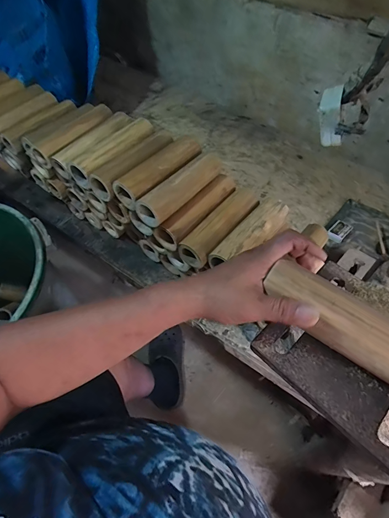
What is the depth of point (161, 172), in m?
0.532
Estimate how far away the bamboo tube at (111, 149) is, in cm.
59.4
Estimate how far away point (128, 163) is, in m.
0.547
